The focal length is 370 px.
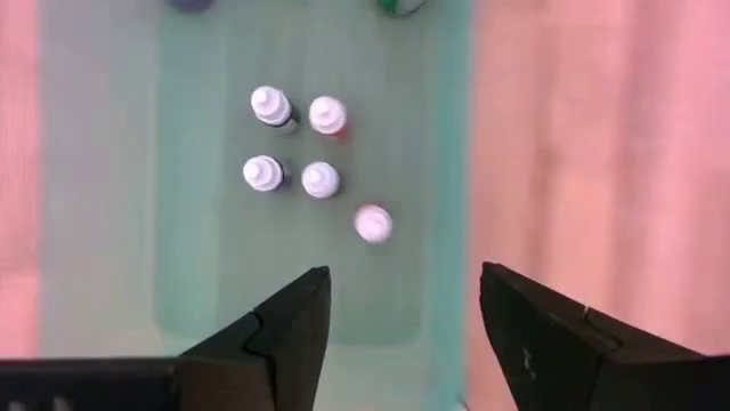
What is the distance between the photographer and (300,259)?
223 millimetres

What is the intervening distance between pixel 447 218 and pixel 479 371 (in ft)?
0.311

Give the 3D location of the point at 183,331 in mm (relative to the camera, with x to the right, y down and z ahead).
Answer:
(-114, 75, 225)

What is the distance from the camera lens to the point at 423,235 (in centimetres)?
22.1

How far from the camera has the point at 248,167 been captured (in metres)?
0.178

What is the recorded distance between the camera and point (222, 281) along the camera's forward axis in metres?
0.224

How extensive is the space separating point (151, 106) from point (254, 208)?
0.290 ft

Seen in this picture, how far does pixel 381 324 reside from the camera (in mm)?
223

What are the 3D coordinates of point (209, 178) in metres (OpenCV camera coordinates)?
(-0.096, -0.018, 0.223)

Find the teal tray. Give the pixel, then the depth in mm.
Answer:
(205, 251), 224 mm

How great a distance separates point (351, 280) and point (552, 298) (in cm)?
15.3

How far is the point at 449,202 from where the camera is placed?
0.220m

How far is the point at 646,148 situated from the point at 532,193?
73 millimetres

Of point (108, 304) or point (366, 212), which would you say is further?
point (108, 304)

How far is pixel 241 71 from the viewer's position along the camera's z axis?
0.724 feet

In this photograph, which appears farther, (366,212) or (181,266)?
(181,266)

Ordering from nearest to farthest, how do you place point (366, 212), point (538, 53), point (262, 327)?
point (262, 327)
point (366, 212)
point (538, 53)

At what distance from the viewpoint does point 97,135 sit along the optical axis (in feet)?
0.733
